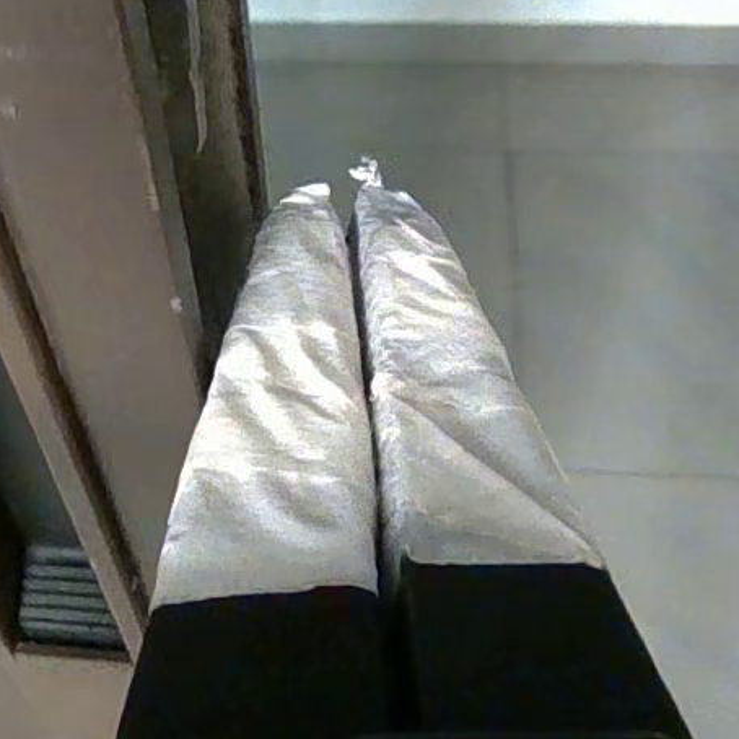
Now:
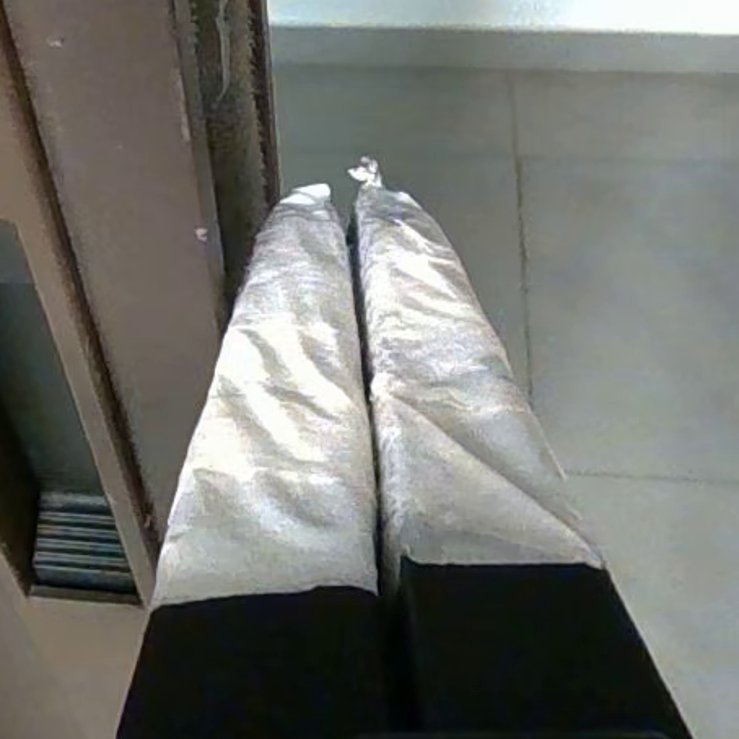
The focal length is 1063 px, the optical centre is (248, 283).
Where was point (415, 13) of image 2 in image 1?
[405, 8]
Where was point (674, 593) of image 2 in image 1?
[664, 590]
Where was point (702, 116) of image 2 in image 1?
[694, 108]
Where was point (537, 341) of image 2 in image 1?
[528, 339]
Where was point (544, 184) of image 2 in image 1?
[535, 179]
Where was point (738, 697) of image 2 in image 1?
[728, 694]
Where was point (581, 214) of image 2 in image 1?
[573, 208]
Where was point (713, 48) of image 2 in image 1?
[705, 39]
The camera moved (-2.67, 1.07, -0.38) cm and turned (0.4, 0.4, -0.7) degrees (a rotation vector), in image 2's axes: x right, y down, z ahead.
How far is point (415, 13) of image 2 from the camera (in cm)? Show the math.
Match in image 1: (405, 8)
Lens distortion: small
With the camera's turn undone = (405, 8) rotated by (-0.4, -0.4, 0.7) degrees = (400, 18)
Parallax in x = 400 − 415 = -15 px
Pixels from centre = 400 − 248 = 152 px
Depth = (focal length × move right − pixels from centre × move ahead) / parallax = (1063 × (-2.67) − 152 × (-0.38)) / (-15) = (-2838.21 − (-57.76)) / (-15) = -2780.45 / (-15) = 185.4 cm
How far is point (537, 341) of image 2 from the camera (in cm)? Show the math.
Match in image 1: (528, 339)
Lens distortion: small
With the camera's turn undone = (528, 339) rotated by (-0.4, -0.4, 0.7) degrees = (519, 350)
Parallax in x = 519 − 537 = -18 px
Pixels from centre = 519 − 248 = 271 px
Depth = (focal length × move right − pixels from centre × move ahead) / parallax = (1063 × (-2.67) − 271 × (-0.38)) / (-18) = (-2838.21 − (-102.98)) / (-18) = -2735.23 / (-18) = 152.0 cm
